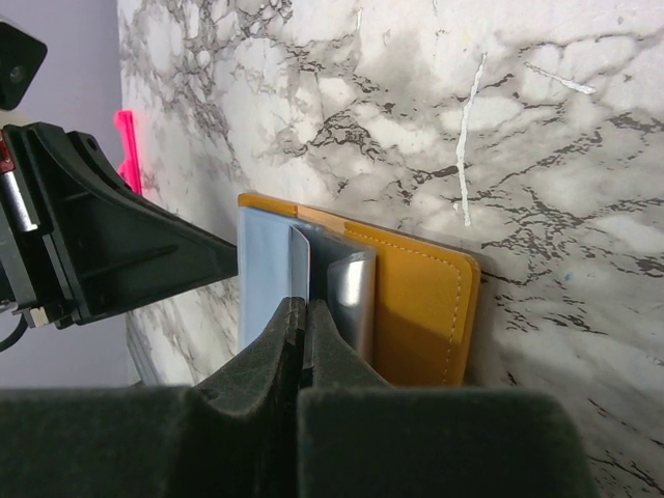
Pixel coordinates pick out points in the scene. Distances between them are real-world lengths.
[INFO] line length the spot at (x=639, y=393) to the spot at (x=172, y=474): 94 mm.
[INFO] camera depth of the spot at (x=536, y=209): 104 mm.
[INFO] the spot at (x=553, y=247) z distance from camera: 101 mm.
